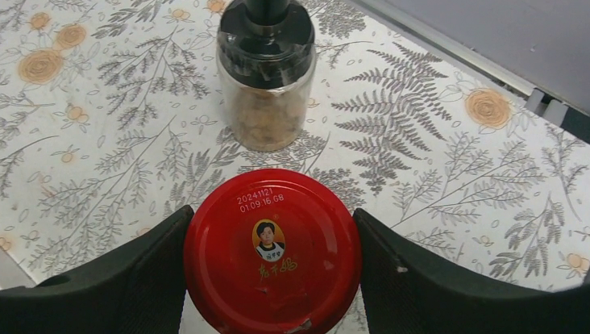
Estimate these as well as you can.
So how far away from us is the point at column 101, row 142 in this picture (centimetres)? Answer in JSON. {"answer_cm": 28.3}
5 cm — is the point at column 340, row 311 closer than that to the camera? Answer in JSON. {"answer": false}
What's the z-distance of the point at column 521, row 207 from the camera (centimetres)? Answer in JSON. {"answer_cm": 28.3}
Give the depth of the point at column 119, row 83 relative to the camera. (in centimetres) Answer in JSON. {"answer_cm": 30.6}
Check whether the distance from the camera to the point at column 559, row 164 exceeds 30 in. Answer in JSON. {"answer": false}
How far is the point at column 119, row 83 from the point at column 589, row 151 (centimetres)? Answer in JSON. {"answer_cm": 41.6}
